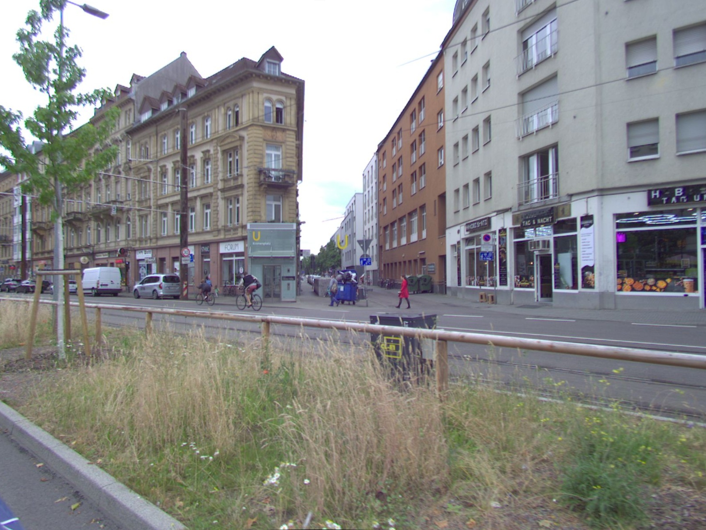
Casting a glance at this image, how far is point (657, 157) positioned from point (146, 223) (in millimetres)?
38846

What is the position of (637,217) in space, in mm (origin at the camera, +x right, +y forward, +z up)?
(11949, 19455, 1942)

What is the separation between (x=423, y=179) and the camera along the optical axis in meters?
37.7

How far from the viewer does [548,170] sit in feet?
78.3

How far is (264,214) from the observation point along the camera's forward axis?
30.9 m

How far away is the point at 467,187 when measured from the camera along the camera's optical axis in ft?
92.2

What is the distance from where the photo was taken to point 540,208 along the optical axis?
66.7 ft

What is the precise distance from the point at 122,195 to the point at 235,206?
18.6 metres

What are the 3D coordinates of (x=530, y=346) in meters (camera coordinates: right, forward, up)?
(3.57, 9.20, -1.61)

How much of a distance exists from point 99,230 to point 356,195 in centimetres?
4421

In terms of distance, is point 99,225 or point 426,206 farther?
point 99,225

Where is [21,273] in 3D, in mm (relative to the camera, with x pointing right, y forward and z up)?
(-50706, 64025, -1209)

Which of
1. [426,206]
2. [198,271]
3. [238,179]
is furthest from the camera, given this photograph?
[426,206]

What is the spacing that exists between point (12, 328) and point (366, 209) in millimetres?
59791

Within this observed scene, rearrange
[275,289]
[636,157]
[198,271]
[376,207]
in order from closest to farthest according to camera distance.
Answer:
1. [636,157]
2. [275,289]
3. [198,271]
4. [376,207]

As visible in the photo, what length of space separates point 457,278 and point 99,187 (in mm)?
39855

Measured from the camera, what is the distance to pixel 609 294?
17.4 m

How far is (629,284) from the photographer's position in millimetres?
17261

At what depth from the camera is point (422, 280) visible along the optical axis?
3460 centimetres

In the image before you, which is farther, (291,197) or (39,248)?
(39,248)

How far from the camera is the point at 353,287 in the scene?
24809 mm

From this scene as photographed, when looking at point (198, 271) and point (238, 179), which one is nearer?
point (238, 179)

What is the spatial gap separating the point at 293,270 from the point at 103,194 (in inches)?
1277
